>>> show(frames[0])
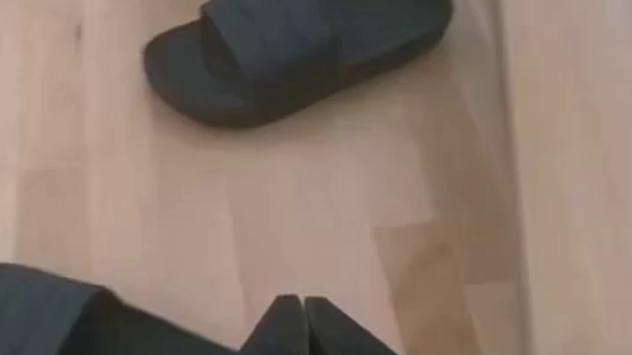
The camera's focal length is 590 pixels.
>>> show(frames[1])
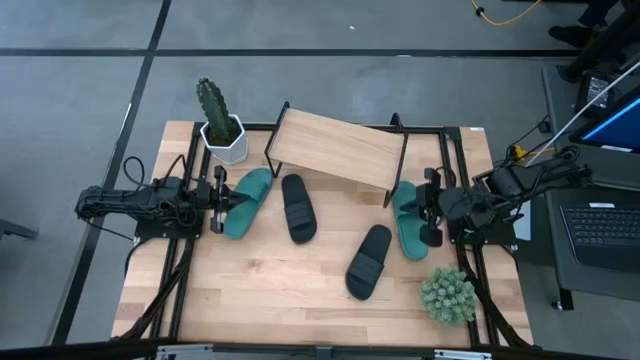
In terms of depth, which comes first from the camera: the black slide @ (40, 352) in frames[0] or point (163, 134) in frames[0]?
black slide @ (40, 352) in frames[0]
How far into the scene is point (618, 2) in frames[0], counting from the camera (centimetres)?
32.3
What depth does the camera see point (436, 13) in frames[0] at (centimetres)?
47.2
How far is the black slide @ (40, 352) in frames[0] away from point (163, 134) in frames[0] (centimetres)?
19.2
